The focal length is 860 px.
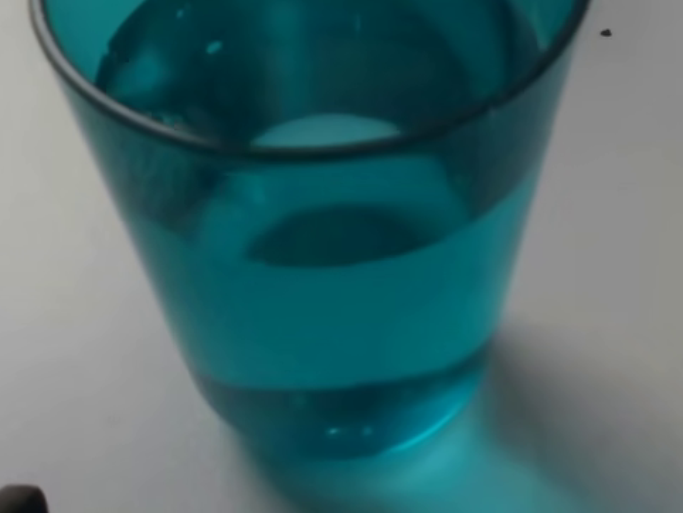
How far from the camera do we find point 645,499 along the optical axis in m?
0.168

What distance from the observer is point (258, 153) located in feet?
0.297

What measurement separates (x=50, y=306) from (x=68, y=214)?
0.087 ft

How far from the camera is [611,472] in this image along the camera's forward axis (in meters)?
0.172

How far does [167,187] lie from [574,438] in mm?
111

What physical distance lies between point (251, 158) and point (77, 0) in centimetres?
4.5

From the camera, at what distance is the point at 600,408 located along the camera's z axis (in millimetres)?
180

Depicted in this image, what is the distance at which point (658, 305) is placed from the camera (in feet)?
0.636

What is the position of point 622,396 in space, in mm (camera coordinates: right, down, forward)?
(59, 30, 181)

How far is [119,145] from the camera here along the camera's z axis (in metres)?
0.098

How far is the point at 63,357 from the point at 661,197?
0.145 m

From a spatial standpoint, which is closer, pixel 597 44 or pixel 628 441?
pixel 628 441

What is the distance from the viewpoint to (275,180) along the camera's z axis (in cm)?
9.4

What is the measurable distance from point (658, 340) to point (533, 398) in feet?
0.105

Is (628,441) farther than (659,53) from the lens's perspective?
No

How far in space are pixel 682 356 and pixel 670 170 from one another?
5.3 centimetres

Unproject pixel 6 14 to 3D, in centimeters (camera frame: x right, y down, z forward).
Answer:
(-9.7, -7.0, 25.7)

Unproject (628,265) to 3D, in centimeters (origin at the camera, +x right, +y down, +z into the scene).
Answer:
(6.7, 0.2, 20.0)

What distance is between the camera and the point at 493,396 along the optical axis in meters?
0.182

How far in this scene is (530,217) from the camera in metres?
0.208

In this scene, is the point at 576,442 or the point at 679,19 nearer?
the point at 576,442
